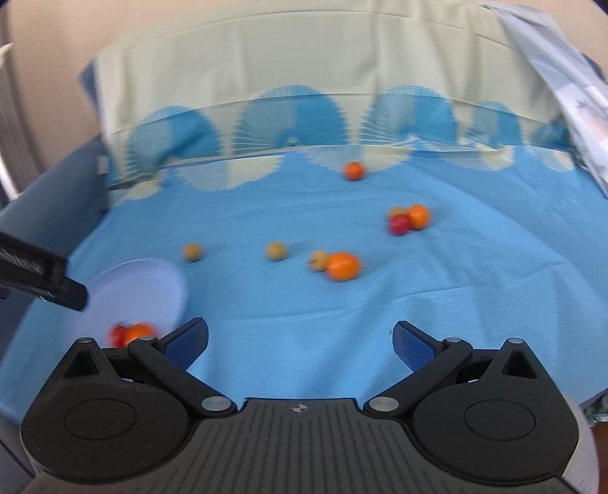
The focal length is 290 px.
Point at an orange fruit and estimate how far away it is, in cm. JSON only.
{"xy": [342, 265], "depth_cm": 33.3}
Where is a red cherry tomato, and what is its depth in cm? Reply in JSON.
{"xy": [399, 224], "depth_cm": 39.1}
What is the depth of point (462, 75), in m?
0.526
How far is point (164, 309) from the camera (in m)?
0.324
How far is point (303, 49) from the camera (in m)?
0.516
